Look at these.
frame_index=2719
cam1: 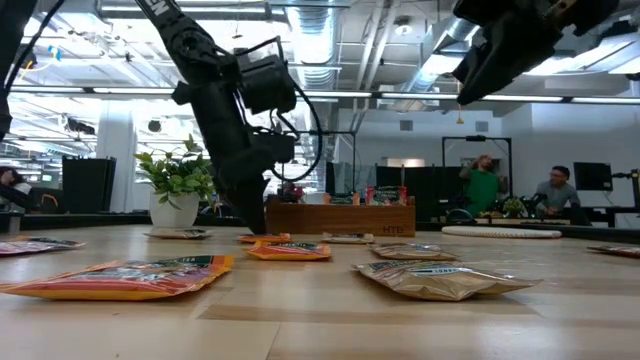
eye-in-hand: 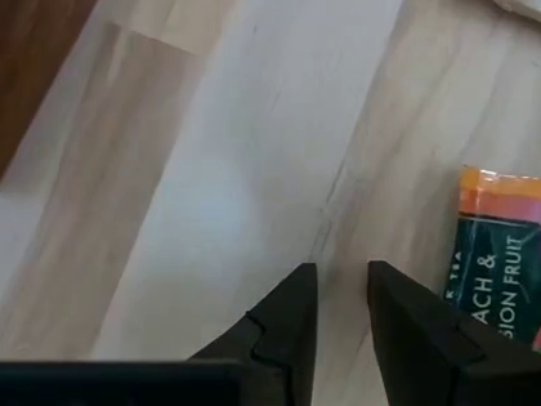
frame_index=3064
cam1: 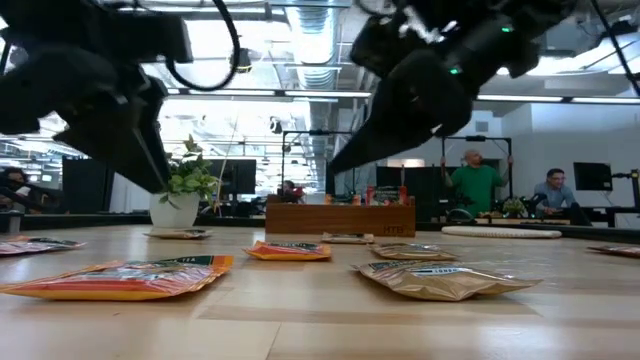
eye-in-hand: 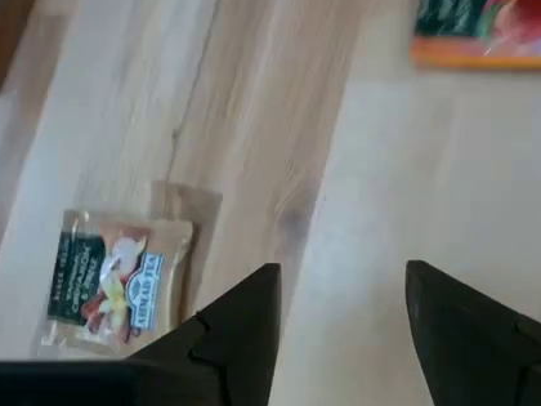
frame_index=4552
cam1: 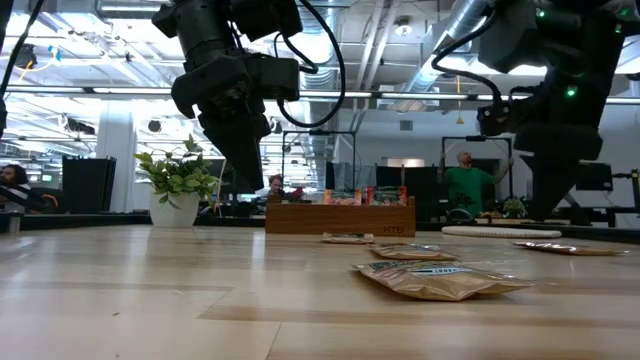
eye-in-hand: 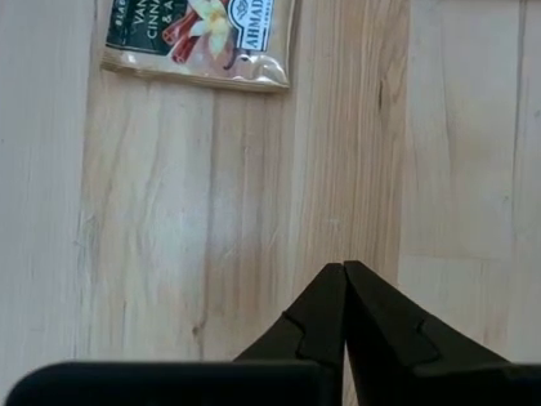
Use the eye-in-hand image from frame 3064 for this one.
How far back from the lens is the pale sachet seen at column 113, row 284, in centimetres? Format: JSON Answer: {"estimate_cm": 19.7}
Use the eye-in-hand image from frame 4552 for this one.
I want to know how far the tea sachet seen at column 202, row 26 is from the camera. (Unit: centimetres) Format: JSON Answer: {"estimate_cm": 17.2}
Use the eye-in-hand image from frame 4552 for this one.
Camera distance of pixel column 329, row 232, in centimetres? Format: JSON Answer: {"estimate_cm": 16.6}
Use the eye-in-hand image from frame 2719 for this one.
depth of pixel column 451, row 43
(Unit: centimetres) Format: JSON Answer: {"estimate_cm": 10.9}
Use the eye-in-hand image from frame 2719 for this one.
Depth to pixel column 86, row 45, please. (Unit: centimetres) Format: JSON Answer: {"estimate_cm": 11.8}
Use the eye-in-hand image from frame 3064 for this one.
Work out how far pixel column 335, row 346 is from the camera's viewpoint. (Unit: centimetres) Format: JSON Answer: {"estimate_cm": 15.5}
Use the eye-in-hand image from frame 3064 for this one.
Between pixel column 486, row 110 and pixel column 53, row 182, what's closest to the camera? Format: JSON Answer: {"estimate": "pixel column 486, row 110"}
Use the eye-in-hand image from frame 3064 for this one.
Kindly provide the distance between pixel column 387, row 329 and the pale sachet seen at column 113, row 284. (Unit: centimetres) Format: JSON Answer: {"estimate_cm": 12.4}
